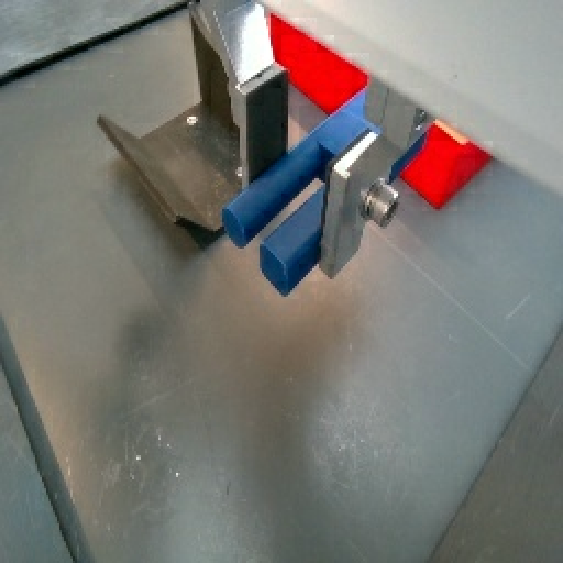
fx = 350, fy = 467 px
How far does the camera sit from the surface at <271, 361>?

22.1 centimeters

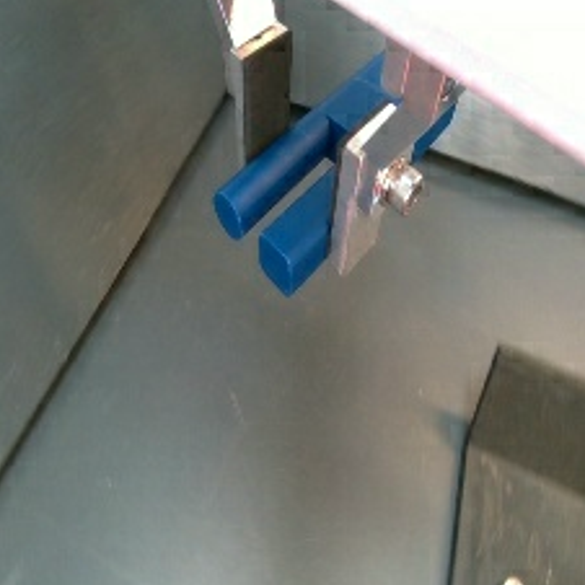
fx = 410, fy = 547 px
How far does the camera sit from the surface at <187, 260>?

25.2 centimeters

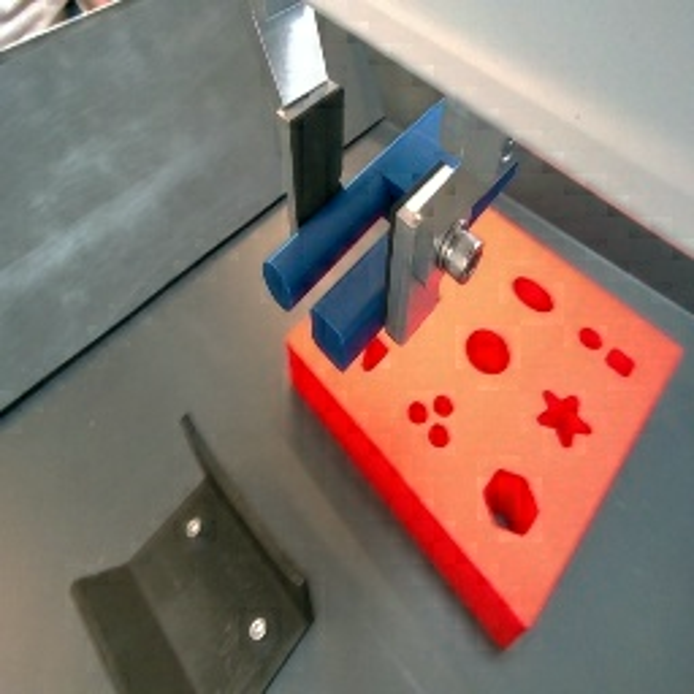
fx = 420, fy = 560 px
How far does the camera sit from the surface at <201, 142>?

46.5 centimeters

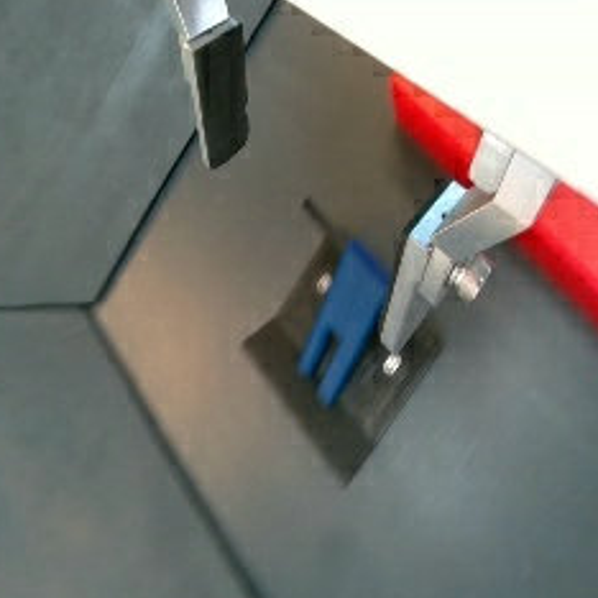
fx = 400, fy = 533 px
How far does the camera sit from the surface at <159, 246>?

41.6 centimeters

